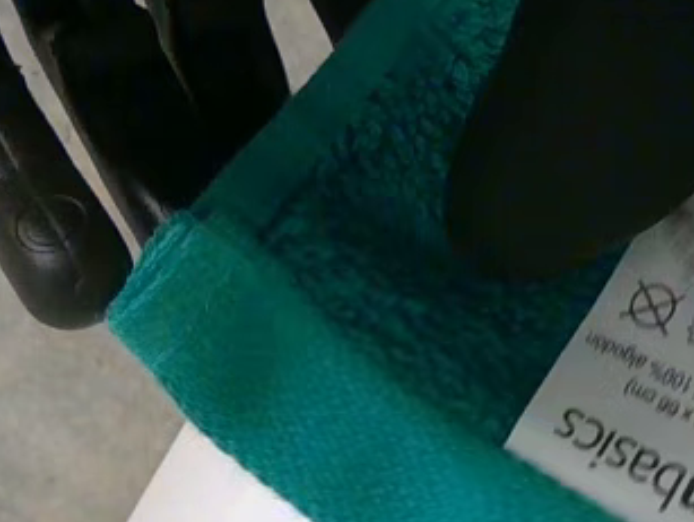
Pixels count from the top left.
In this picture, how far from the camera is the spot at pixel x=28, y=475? 55.6 centimeters.
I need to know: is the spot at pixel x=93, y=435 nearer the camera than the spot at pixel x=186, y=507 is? No.
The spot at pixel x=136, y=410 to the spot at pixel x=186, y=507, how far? 10.7 centimeters.
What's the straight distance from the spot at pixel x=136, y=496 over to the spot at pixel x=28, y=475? 7.1 centimeters.
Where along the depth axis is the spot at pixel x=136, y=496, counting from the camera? 57.5 centimeters.
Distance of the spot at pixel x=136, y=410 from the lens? 56.7 centimeters.
